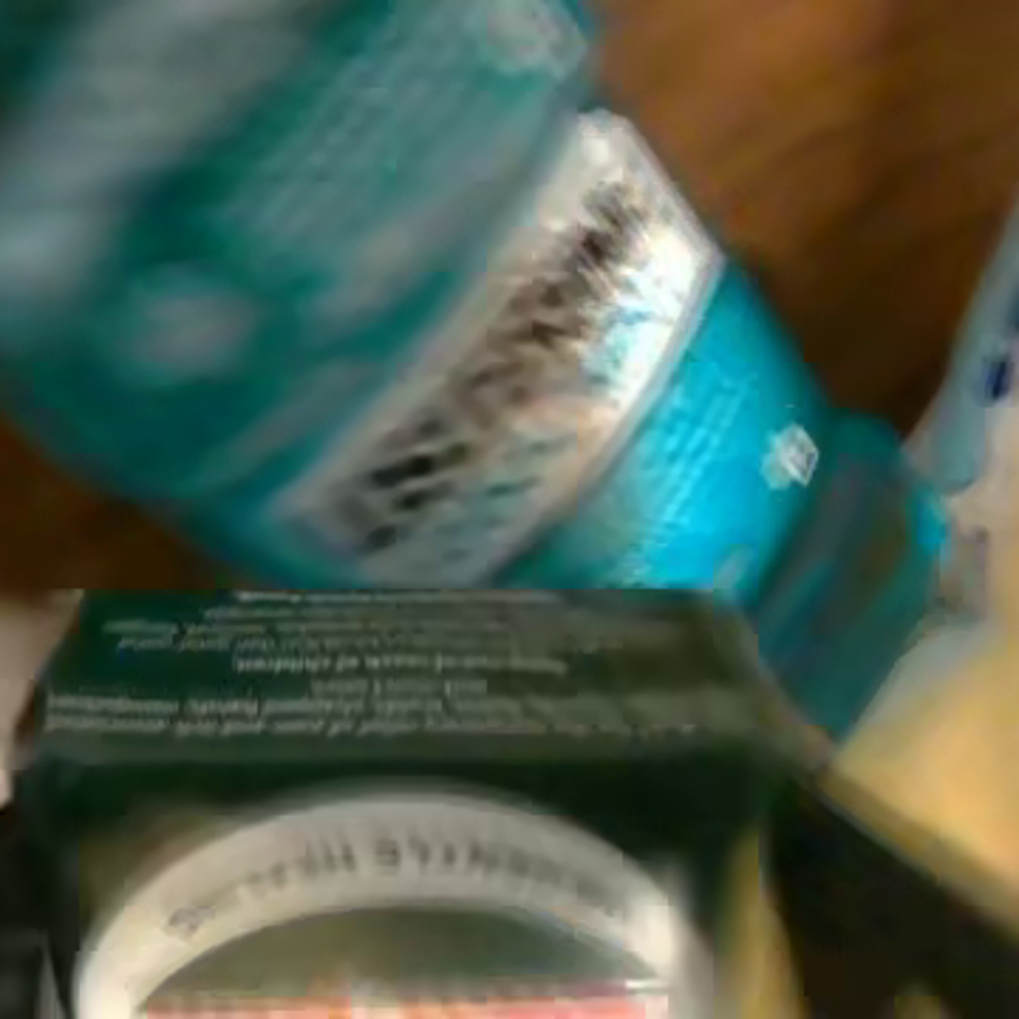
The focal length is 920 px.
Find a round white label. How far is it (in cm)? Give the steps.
Position in the image: (397, 847)
Edge pixels: (116, 905), (671, 902)
Size in pixels = √((671 - 116)² + (905 - 902)²) = 555 px
Actual size ≈ 4.9 cm
Distance = focal length × actual size / size in pixels = 920 × 4.9 / 555 = 8.1 cm
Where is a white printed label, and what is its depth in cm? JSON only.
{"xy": [516, 346], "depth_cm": 9.6}
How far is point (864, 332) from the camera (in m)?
0.17
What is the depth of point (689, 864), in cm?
8.0
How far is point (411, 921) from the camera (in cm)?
8.1
